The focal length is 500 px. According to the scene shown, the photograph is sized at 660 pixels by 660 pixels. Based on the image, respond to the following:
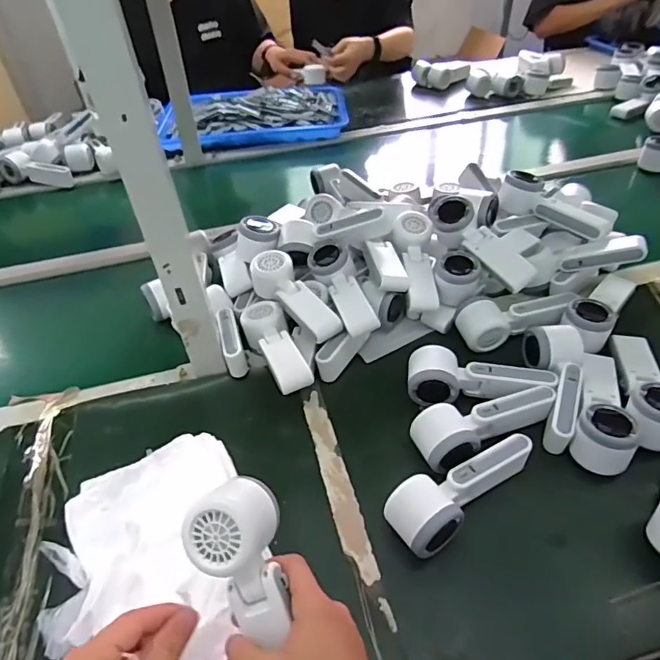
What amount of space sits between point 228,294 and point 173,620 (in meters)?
0.443

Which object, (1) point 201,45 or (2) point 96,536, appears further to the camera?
(1) point 201,45

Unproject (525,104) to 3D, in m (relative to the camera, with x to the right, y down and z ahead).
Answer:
(0.510, -0.589, 1.298)

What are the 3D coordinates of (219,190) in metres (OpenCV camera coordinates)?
(-0.381, -0.480, 1.715)

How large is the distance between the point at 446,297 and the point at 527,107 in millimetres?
900

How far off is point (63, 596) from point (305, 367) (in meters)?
0.318

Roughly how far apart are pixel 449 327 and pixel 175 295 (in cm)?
35.6

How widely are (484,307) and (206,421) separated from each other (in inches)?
14.86

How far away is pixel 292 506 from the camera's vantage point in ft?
1.703

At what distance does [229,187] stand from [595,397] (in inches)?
56.88

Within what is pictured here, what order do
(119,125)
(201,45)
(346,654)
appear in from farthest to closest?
(201,45) > (119,125) > (346,654)

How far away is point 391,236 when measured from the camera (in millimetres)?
714

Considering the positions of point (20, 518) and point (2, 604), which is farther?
point (20, 518)

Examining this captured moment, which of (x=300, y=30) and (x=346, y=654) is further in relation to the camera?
(x=300, y=30)

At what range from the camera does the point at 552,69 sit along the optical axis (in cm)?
134.4

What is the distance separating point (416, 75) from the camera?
1411mm

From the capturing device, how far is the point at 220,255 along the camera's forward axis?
78.2cm

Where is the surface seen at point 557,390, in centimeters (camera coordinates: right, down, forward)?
(25.4, 6.8, 55.8)

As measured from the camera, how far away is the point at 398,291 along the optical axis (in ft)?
2.142

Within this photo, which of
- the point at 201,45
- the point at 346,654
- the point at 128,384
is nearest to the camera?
the point at 346,654

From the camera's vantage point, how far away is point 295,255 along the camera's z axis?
27.88 inches

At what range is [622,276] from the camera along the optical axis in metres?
0.734

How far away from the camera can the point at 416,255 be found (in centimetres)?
70.0
